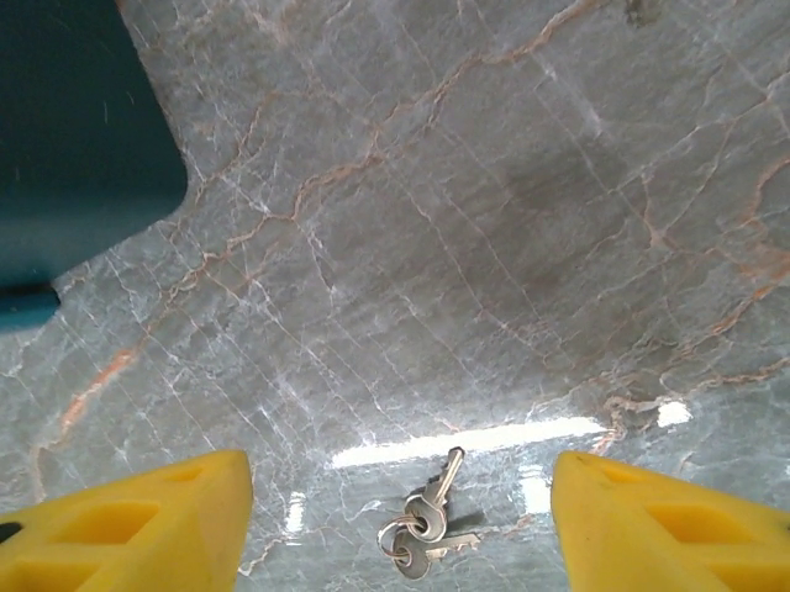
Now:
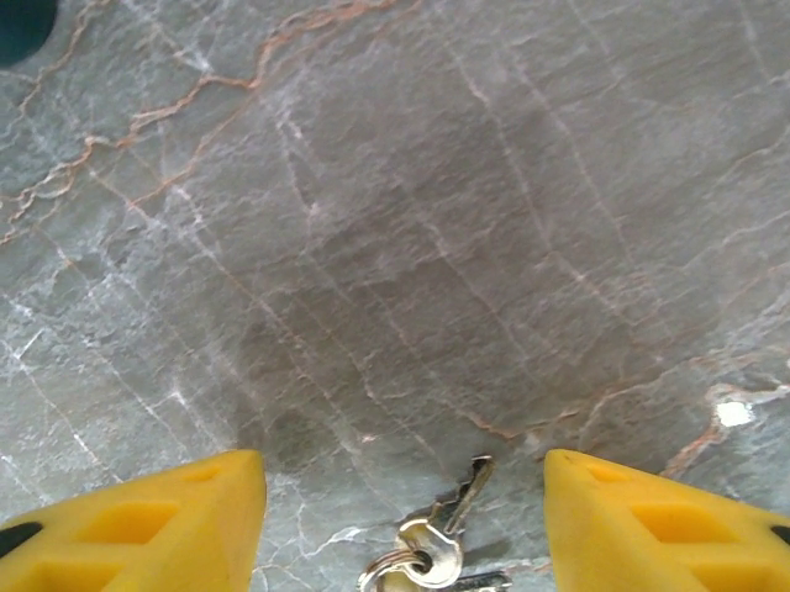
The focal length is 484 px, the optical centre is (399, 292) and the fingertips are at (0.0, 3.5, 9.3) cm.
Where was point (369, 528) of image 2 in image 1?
[387, 501]
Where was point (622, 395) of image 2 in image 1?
[545, 405]
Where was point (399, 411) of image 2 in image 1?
[397, 418]
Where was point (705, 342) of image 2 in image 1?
[597, 367]
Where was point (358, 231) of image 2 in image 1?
[361, 302]
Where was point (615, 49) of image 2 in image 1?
[504, 180]
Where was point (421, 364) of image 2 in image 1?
[408, 386]
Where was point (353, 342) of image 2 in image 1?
[364, 373]
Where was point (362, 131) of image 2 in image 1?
[357, 240]
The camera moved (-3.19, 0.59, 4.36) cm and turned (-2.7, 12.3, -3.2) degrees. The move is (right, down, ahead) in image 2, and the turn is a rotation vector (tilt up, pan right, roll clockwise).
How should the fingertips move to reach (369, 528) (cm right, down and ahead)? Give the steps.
Match in image 1: (387, 501)
Lens distortion: small
With the camera's turn undone = (387, 501) rotated by (2.7, -12.3, 3.2) degrees = (271, 477)
Shift in x = 271 - 369 = -98 px
Pixels from centre = 271 - 399 = -128 px
Depth = (focal length * move right - pixels from centre * move ahead) / shift = (484 * (-3.19) - (-128) * 4.36) / (-98) = (-1543.96 - (-558.08)) / (-98) = -985.88 / (-98) = 10.1 cm
Right of the camera = (x - centre x) * depth / focal length = (369 - 399) * 10.1 / 484 = -0.6 cm
Down from the camera = (y - centre y) * depth / focal length = (528 - 292) * 10.1 / 484 = 4.9 cm
Offset = (right, down, depth) - fingertips = (-0.6, 4.9, 10.1) - (0.0, 3.5, 9.3) = (-0.6, 1.4, 0.8) cm
Is that point where the fingertips would close? maybe
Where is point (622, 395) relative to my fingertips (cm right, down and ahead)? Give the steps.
Match in image 1: (545, 405)
Lens distortion: small
With the camera's turn undone = (545, 405) rotated by (2.7, -12.3, 3.2) degrees = (431, 382)
Shift in x = 431 - 622 = -191 px
Pixels from centre = 431 - 399 = 32 px
Depth = (focal length * move right - pixels from centre * move ahead) / shift = (484 * (-3.19) - 32 * 4.36) / (-191) = (-1543.96 - 139.52) / (-191) = -1683.48 / (-191) = 8.8 cm
Right of the camera = (x - centre x) * depth / focal length = (622 - 399) * 8.8 / 484 = 4.1 cm
Down from the camera = (y - centre y) * depth / focal length = (395 - 292) * 8.8 / 484 = 1.9 cm
Offset = (right, down, depth) - fingertips = (4.1, 1.9, 8.8) - (0.0, 3.5, 9.3) = (4.1, -1.6, -0.5) cm
Is that point where the fingertips would close? maybe
